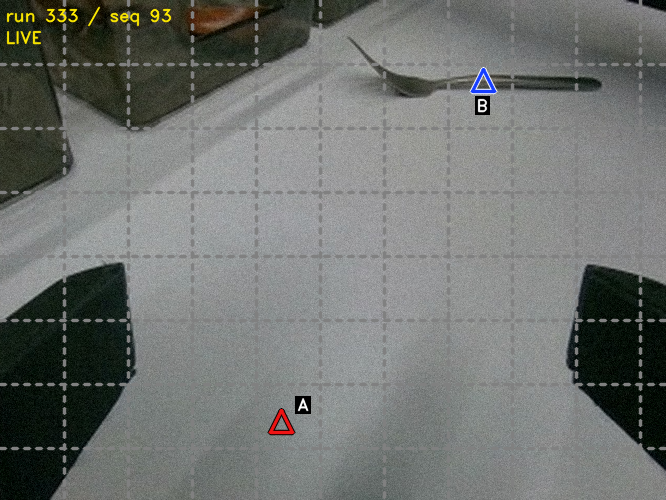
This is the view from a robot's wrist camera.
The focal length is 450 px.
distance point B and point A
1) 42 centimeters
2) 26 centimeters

2) 26 centimeters

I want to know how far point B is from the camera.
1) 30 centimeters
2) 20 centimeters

1) 30 centimeters

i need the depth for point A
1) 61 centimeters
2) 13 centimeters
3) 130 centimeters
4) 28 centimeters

2) 13 centimeters

